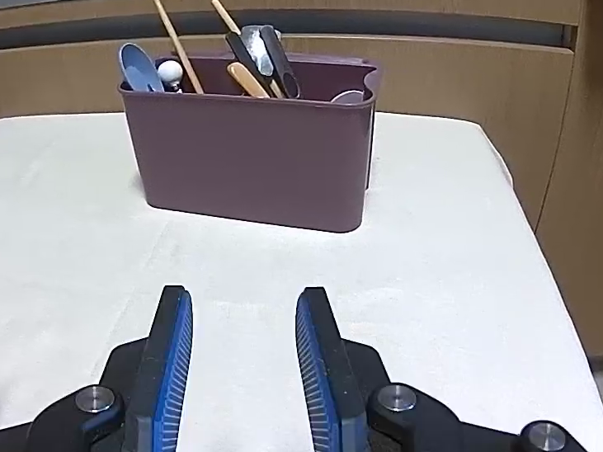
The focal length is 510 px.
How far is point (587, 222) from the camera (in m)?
0.557
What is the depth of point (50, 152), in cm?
52.2
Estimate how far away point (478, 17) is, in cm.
47.6
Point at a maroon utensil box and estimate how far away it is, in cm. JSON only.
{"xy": [223, 153], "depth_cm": 36.8}
